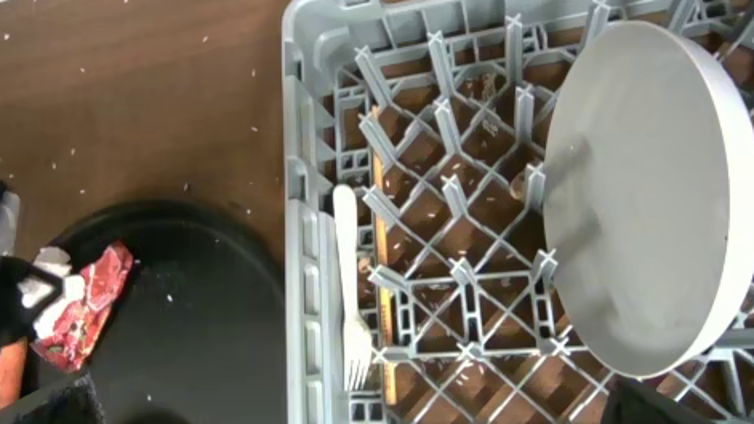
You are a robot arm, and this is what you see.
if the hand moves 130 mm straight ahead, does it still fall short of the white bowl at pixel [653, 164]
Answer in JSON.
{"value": true}
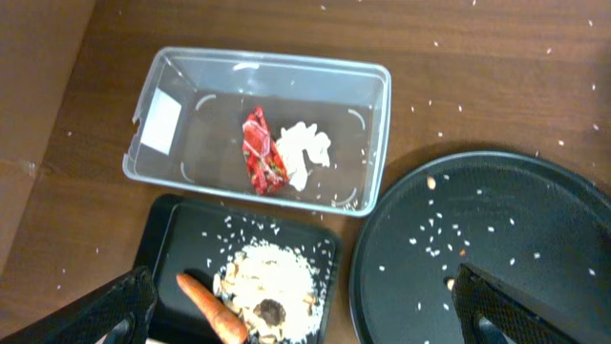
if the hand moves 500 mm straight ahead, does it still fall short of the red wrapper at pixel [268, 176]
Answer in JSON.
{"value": false}
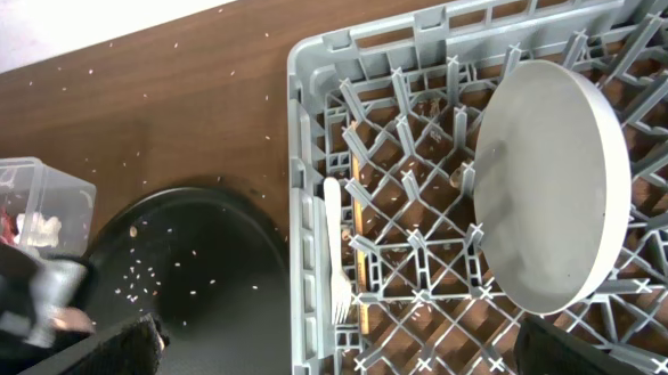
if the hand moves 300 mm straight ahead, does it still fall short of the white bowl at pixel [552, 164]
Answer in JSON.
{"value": false}
